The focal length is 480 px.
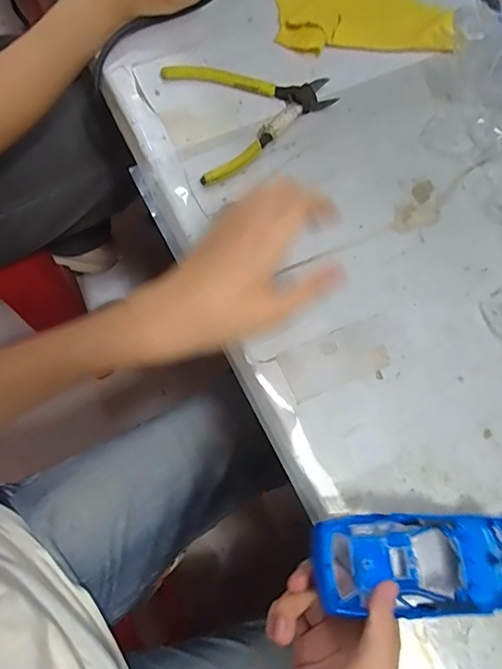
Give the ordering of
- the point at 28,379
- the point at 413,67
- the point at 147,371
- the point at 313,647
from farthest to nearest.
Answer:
the point at 147,371 > the point at 413,67 > the point at 28,379 > the point at 313,647

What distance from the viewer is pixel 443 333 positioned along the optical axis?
0.37 metres

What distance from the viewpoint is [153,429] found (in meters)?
0.52

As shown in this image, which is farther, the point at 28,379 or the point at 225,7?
the point at 225,7

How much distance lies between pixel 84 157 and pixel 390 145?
344 mm

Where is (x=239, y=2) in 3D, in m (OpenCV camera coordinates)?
(-0.013, -0.327, 0.491)

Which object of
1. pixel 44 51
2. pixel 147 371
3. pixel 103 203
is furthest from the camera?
pixel 147 371

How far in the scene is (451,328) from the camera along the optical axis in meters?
0.38

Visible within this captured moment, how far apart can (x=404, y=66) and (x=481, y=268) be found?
0.699 ft

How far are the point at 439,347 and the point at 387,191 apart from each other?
0.14 metres

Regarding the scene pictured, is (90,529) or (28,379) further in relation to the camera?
(90,529)

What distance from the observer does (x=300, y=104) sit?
43.4 cm

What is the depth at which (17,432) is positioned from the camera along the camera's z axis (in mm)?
1009

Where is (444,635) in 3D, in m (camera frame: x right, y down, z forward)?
(0.118, 0.185, 0.296)

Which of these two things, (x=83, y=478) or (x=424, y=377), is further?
(x=83, y=478)

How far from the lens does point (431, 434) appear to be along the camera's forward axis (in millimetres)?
342

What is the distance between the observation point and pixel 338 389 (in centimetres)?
35.1

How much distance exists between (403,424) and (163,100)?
1.133 ft

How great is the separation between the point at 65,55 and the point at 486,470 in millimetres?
483

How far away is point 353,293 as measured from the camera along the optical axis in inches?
14.69

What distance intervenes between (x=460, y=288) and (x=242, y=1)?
0.36 metres

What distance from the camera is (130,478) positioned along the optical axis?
49.1cm

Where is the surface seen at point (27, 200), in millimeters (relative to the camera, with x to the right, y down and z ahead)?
(-262, -157, 550)
